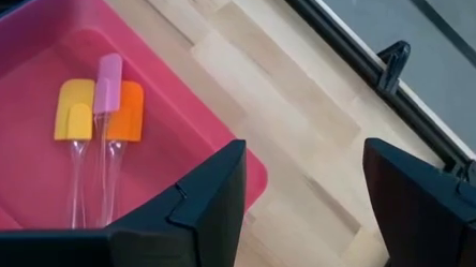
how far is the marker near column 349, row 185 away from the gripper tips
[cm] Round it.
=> Marker not found
Can the camera see the pink tray right now? Return a boolean.
=> True
